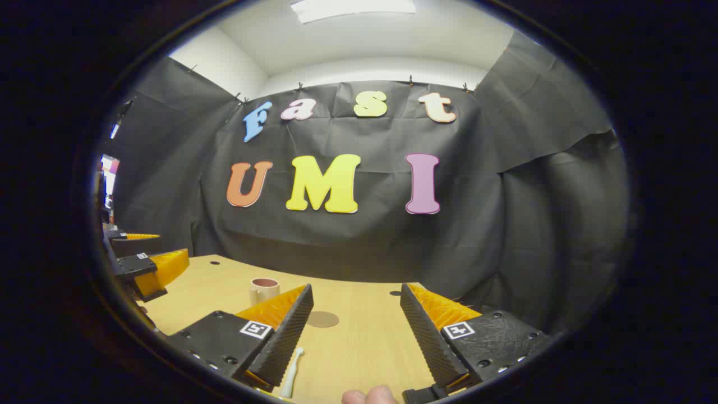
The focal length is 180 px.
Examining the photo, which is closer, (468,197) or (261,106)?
(468,197)

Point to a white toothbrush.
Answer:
(292,373)

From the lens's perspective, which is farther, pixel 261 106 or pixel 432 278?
pixel 261 106

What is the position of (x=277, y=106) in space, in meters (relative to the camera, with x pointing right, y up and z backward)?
(-0.637, 0.865, -1.054)

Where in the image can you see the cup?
(263, 290)

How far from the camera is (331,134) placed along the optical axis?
92.8 centimetres

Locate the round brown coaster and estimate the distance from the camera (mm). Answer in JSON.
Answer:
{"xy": [322, 319], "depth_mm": 386}

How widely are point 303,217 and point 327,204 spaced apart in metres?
0.14

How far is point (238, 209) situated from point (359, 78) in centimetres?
133.4

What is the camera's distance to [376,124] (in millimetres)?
908

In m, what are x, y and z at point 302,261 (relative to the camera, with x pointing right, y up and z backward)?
(-0.280, -0.295, -0.788)

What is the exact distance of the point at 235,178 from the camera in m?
0.94

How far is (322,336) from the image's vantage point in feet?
0.98

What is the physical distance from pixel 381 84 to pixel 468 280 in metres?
1.44

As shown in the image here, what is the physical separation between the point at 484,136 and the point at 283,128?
1.23 meters

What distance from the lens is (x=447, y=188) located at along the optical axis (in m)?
0.77

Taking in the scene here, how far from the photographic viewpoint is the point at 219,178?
0.96 m

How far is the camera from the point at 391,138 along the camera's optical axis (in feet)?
2.86

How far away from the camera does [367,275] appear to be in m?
0.77
